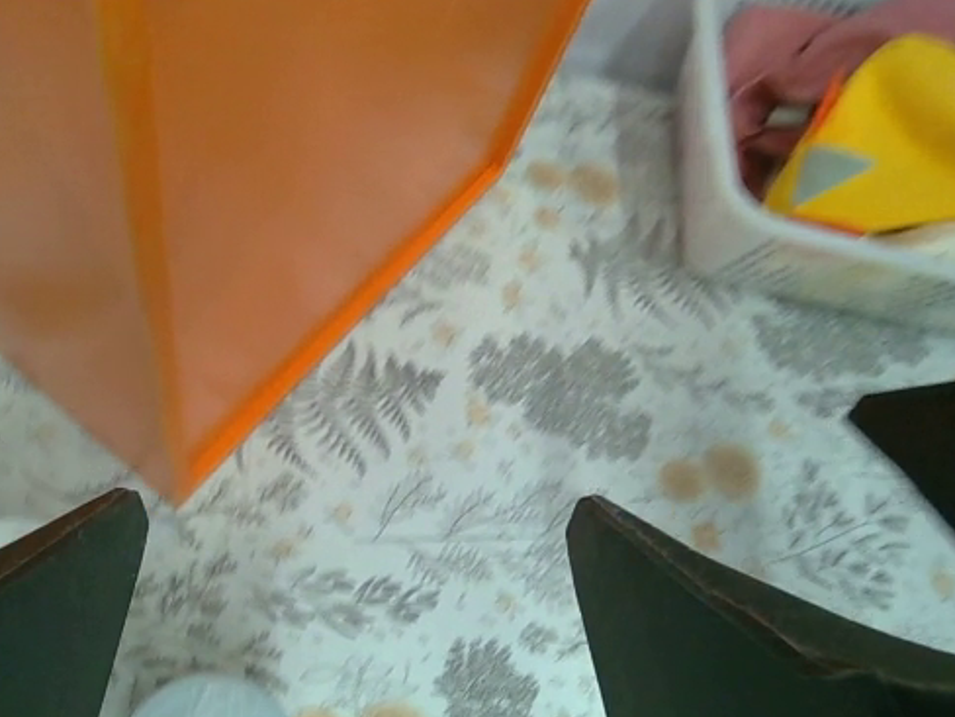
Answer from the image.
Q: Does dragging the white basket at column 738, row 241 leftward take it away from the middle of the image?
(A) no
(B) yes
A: A
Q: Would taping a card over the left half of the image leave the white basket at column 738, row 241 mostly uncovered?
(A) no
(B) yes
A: B
